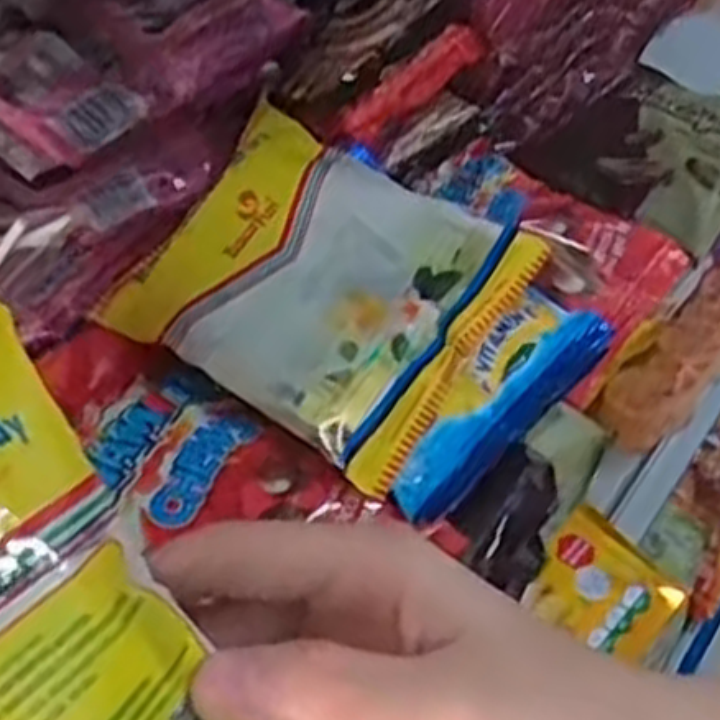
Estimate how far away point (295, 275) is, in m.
0.460
